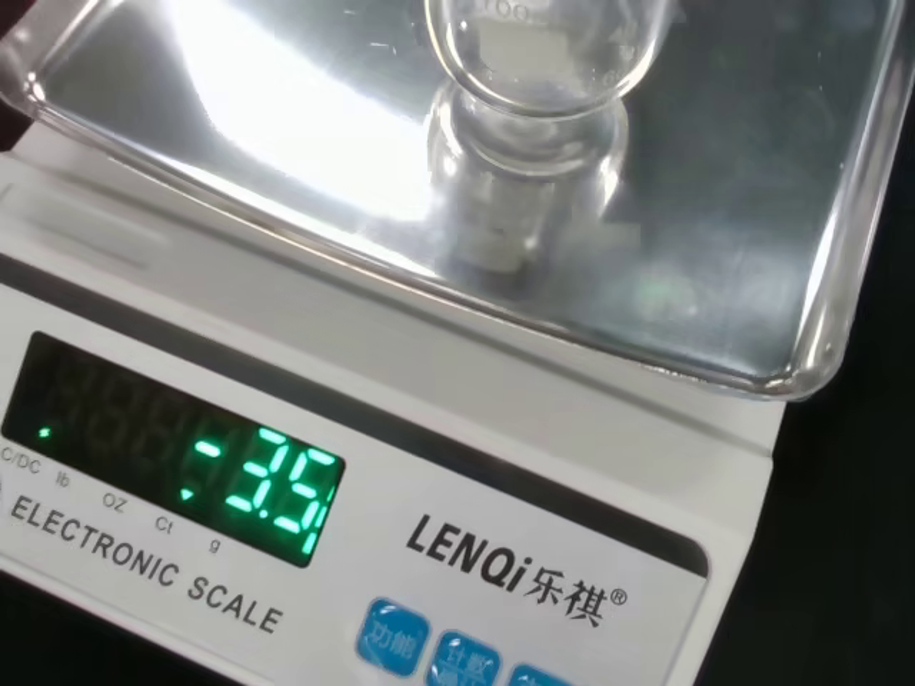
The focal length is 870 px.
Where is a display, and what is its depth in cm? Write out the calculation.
Pixel: (205, 463)
Endpoints: (17, 382), (326, 514)
Size in the image = sqrt((326 - 17)**2 + (514 - 382)**2) = 336 px
Actual size ~ 7.7 cm
Distance = focal length * actual size / size in the image = 870 * 7.7 / 336 = 19.9 cm
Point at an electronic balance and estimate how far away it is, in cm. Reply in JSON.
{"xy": [405, 303], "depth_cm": 19.3}
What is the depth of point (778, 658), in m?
0.222
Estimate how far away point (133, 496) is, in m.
0.194
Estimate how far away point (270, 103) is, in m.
0.195
